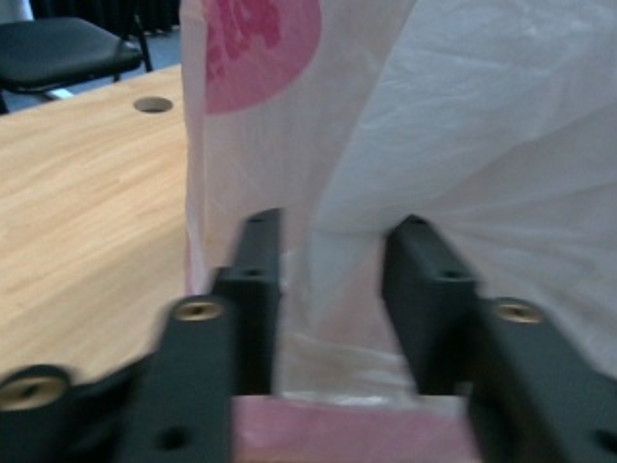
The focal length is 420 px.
depth of the spot at pixel x=120, y=178
Use centimeters. No need to be exact. Just the number. 41
How far are the spot at pixel x=116, y=228 and the spot at pixel x=128, y=170 from each other (centimeters)? No need to be exact. Just the number. 9
Locate the bag with one point. (Use 'can't see it' if it's out of view.) x=511, y=145
